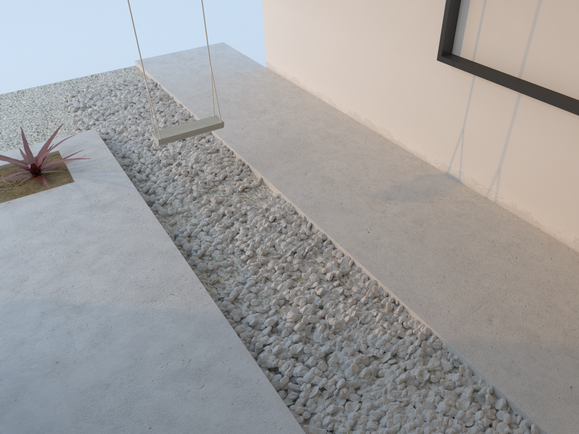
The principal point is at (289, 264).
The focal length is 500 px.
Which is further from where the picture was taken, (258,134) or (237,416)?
(258,134)

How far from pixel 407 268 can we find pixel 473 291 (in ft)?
1.19

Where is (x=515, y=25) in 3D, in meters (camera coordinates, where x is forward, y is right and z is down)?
(2.62, 1.18, -1.25)

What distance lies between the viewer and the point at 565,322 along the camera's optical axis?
241 cm

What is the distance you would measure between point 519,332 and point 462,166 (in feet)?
4.48

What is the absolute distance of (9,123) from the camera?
4484 millimetres

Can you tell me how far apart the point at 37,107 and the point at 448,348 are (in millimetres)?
4370

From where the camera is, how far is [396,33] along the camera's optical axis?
3406 millimetres

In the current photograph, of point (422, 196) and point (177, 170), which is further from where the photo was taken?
point (177, 170)

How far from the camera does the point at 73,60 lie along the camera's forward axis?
25.3 feet

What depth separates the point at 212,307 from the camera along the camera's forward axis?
8.13 feet

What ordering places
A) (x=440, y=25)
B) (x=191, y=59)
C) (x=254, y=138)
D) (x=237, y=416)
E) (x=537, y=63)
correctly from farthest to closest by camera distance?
(x=191, y=59)
(x=254, y=138)
(x=440, y=25)
(x=537, y=63)
(x=237, y=416)

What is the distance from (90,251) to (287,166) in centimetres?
151

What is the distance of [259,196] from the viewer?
11.2 feet

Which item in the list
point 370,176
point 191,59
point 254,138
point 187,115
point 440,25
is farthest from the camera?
point 191,59

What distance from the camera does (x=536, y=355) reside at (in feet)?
7.43

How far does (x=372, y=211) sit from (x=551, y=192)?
1.02 meters

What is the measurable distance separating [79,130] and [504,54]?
10.9 feet

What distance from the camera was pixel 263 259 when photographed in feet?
9.43

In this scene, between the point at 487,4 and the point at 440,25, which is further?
the point at 440,25

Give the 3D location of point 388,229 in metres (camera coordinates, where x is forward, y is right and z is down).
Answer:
(3.02, 0.60, -0.21)

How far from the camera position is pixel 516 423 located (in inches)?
81.2

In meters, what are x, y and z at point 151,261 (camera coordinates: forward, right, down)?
(2.76, -0.77, -0.01)
